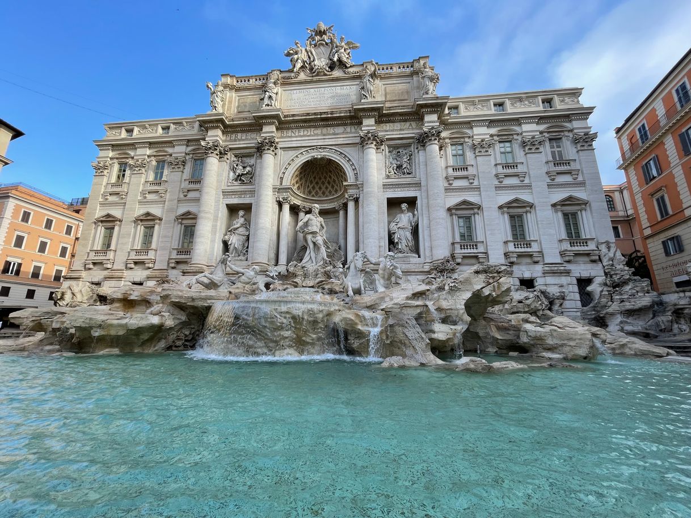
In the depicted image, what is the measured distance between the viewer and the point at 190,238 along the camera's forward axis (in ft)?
63.6

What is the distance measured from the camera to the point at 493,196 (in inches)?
698

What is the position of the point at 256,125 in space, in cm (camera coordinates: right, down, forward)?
(-571, -860, 1995)

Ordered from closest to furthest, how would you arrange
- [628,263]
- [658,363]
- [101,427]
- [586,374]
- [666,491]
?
1. [666,491]
2. [101,427]
3. [586,374]
4. [658,363]
5. [628,263]

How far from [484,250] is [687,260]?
10583 millimetres

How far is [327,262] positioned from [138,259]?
1215cm

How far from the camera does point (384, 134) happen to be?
18938 millimetres

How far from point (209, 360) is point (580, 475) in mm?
7490

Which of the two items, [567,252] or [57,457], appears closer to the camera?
[57,457]

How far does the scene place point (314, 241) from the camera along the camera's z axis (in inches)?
632

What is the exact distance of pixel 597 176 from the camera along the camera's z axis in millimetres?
17234

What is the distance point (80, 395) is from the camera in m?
4.25

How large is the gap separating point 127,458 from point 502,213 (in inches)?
745

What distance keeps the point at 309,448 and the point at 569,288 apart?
1755cm

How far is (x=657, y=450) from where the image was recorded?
8.96 ft

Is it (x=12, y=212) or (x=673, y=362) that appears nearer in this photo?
(x=673, y=362)

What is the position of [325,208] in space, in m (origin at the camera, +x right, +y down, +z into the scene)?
(-1.27, -3.27, 20.17)

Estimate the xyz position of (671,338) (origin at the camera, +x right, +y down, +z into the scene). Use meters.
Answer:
(12.55, 3.07, 11.92)

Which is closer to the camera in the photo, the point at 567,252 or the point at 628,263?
the point at 567,252

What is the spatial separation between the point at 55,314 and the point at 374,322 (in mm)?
11609

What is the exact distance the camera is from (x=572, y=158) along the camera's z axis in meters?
17.8

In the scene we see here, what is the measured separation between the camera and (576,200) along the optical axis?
1700 cm

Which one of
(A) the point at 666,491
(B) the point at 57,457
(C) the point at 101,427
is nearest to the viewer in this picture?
(A) the point at 666,491
